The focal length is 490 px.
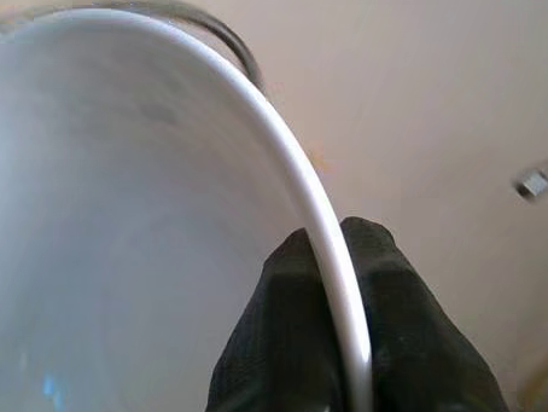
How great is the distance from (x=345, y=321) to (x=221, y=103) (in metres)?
0.043

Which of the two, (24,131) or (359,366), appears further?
(24,131)

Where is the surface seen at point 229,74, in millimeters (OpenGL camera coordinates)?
(-7, 21, -77)

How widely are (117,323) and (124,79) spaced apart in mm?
69

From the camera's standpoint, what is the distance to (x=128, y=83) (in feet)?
0.351

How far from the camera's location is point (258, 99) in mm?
73

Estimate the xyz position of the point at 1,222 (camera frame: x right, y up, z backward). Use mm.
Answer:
(-77, -5, -140)

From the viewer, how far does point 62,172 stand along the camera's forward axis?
13.4cm

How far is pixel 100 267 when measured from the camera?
138 millimetres

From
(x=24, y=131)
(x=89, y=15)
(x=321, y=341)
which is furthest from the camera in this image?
(x=24, y=131)

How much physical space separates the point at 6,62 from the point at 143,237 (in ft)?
0.172

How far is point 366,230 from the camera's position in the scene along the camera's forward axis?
79 mm

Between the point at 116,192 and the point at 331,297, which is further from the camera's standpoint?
the point at 116,192

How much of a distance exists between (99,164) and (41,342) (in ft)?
0.180

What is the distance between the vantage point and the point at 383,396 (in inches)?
2.32

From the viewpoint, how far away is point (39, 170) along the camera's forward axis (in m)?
0.134

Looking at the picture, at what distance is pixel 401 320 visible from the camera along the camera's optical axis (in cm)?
6.2

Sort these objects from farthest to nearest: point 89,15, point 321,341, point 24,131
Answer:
point 24,131
point 89,15
point 321,341

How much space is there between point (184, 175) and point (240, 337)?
6.3cm

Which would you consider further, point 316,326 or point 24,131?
point 24,131

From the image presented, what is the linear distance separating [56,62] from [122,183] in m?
0.035

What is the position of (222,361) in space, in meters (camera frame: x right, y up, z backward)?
(-0.007, -0.020, -0.063)

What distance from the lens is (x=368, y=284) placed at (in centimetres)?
6.8
